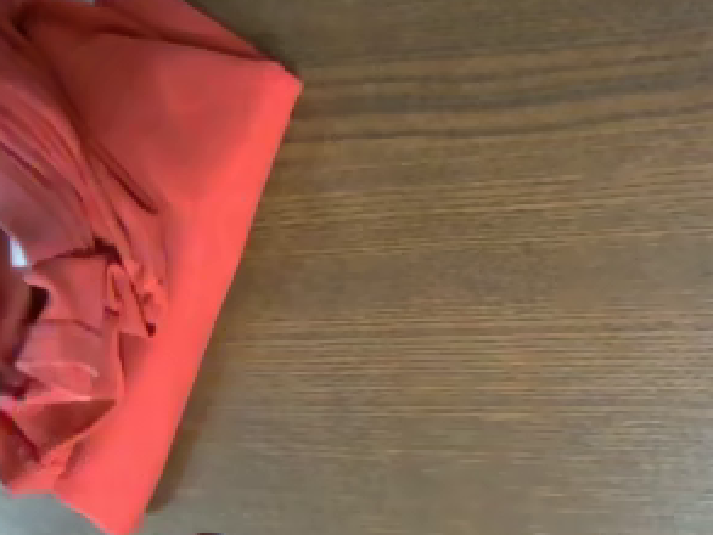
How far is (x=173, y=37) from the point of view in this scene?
0.308 metres

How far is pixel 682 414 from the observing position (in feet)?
0.885

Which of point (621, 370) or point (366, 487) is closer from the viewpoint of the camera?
point (621, 370)

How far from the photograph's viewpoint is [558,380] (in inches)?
11.11

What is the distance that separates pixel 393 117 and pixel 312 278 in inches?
2.70

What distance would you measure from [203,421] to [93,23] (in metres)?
0.163

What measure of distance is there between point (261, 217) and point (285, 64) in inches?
2.35

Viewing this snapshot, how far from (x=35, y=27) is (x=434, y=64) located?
14.9 centimetres

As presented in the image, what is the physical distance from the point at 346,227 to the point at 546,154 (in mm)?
79

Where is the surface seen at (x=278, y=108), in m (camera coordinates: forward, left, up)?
(0.293, 0.028, 0.058)

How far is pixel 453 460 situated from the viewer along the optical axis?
0.295 metres

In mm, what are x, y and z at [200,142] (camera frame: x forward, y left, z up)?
(290, 56, 45)

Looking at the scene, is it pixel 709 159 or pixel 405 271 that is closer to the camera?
pixel 709 159

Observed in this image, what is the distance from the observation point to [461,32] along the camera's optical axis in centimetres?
28.7

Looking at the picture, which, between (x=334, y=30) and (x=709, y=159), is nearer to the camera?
(x=709, y=159)

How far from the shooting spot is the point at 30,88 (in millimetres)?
283

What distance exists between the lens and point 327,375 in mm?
309

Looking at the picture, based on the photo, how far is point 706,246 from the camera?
265 mm

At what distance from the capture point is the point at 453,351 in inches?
11.54

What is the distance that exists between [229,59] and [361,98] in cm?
5.0

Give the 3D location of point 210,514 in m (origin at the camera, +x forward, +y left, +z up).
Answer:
(0.327, 0.060, -0.102)
